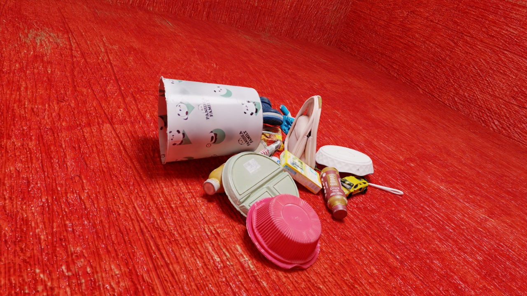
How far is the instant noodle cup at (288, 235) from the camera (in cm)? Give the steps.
Edge pixels: (247, 231), (321, 231)
Physical size across the line of sight ~ 16.7 cm
Apparent size = 321 - 247 = 74 px
Focal length ~ 380 px
Distance from the camera = focal length * physical size / apparent size = 380 * 16.7 / 74 = 85.8 cm
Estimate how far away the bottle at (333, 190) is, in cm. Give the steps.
Edge pixels: (326, 167), (342, 219)
Physical size across the line of sight ~ 15.8 cm
Apparent size = sqrt((342 - 326)**2 + (219 - 167)**2) = 54 px
Distance from the camera = focal length * physical size / apparent size = 380 * 15.8 / 54 = 111.2 cm
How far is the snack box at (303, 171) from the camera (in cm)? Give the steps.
Edge pixels: (279, 157), (322, 187)
Physical size across the line of sight ~ 15.7 cm
Apparent size = sqrt((322 - 279)**2 + (187 - 157)**2) = 52 px
Distance from the camera = focal length * physical size / apparent size = 380 * 15.7 / 52 = 114.7 cm
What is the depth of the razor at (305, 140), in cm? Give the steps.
Edge pixels: (283, 144), (316, 139)
Physical size across the line of sight ~ 12.2 cm
Apparent size = sqrt((316 - 283)**2 + (144 - 139)**2) = 33 px
Distance from the camera = focal length * physical size / apparent size = 380 * 12.2 / 33 = 140.5 cm
